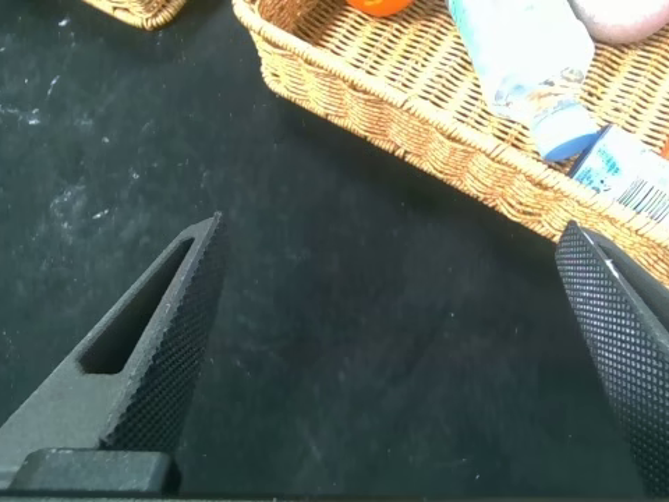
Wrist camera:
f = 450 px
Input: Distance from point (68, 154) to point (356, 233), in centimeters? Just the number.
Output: 22.3
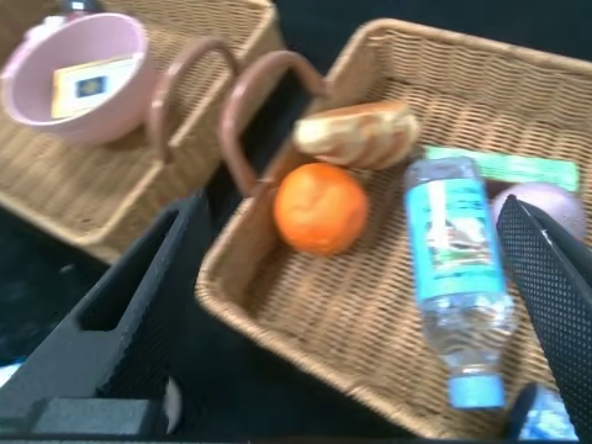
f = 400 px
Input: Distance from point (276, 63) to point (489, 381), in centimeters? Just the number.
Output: 25.9
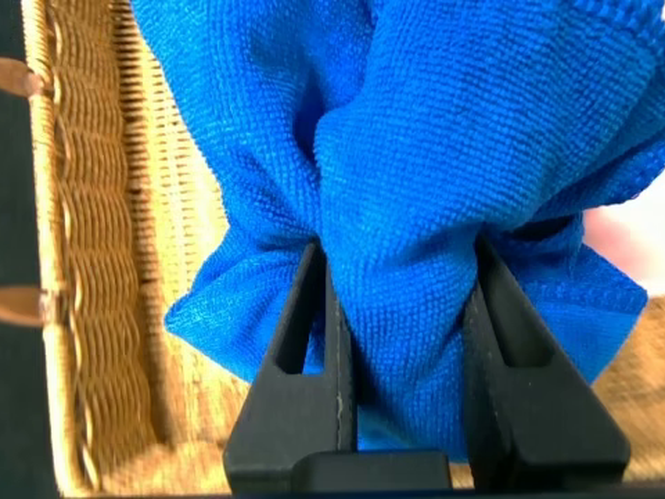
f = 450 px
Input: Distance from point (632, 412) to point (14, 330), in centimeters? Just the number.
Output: 35.6
